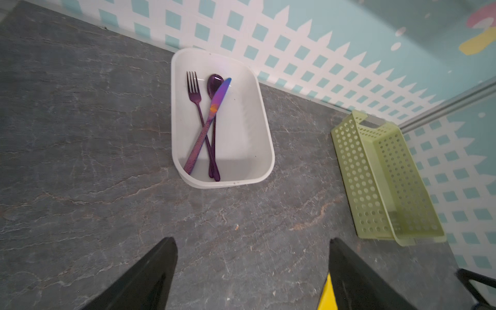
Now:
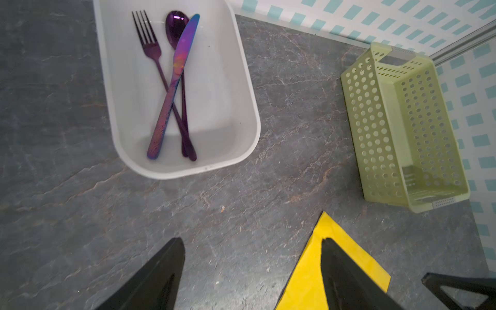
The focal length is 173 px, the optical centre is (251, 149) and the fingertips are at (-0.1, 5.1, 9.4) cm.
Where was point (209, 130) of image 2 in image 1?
[230, 160]
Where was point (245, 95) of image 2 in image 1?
[262, 135]
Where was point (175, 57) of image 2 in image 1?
[212, 104]
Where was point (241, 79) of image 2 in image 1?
[260, 124]
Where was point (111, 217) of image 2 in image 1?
[145, 221]
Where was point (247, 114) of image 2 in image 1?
[263, 149]
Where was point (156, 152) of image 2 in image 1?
[190, 169]
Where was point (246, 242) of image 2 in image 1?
[255, 262]
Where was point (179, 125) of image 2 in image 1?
[209, 152]
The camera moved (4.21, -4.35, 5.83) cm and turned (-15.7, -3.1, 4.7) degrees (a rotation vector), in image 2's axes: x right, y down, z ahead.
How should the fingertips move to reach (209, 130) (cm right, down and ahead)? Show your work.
Same point in image 1: (230, 160)
Lens distortion: small
Without the rotation = (230, 160) rotated by (15.7, 3.1, -4.7) degrees = (238, 113)
Disparity in x = 238 - 209 = 29 px
Pixels from centre = 238 - 251 = -13 px
Depth = (focal length * move right - pixels from centre * move ahead) / disparity = (173 * 4.21 - (-13) * 5.83) / 29 = (728.33 - (-75.79)) / 29 = 804.12 / 29 = 27.7 cm
Right of the camera ~ -6.7 cm
Down from the camera ~ -2.8 cm
From the fingertips = (right, down, depth) - fingertips = (-6.7, -2.8, 27.7) - (-0.1, 5.1, 9.4) = (-6.6, -7.9, 18.3) cm
Would the fingertips close on that exact spot? no
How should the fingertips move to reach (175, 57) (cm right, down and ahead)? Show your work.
Same point in image 1: (212, 104)
Lens distortion: small
Without the rotation = (212, 104) rotated by (15.7, 3.1, -4.7) degrees = (212, 53)
Disparity in x = 212 - 175 = 37 px
Pixels from centre = 212 - 251 = -39 px
Depth = (focal length * move right - pixels from centre * move ahead) / disparity = (173 * 4.21 - (-39) * 5.83) / 37 = (728.33 - (-227.37)) / 37 = 955.7 / 37 = 25.8 cm
Right of the camera ~ -11.3 cm
Down from the camera ~ -12.8 cm
From the fingertips = (right, down, depth) - fingertips = (-11.3, -12.8, 25.8) - (-0.1, 5.1, 9.4) = (-11.2, -17.9, 16.4) cm
Would the fingertips close on that exact spot? no
